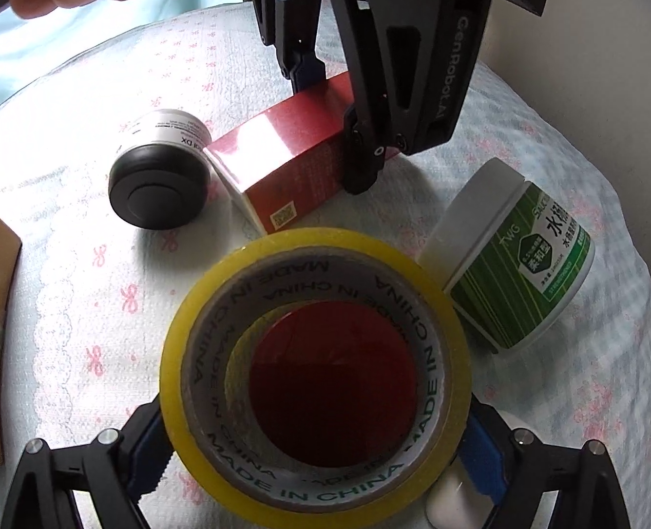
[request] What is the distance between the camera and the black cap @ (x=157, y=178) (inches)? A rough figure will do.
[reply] 4
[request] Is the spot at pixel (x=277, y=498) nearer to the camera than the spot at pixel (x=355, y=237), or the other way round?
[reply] spot at pixel (x=277, y=498)
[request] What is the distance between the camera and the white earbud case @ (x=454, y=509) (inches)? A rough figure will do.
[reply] 3
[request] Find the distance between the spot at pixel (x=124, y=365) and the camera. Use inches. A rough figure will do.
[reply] 4
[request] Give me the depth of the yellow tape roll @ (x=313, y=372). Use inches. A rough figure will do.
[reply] 3
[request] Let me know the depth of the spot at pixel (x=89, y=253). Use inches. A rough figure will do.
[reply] 5
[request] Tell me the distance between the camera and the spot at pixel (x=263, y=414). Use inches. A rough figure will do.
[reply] 3
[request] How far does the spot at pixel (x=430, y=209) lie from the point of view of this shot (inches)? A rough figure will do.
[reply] 6
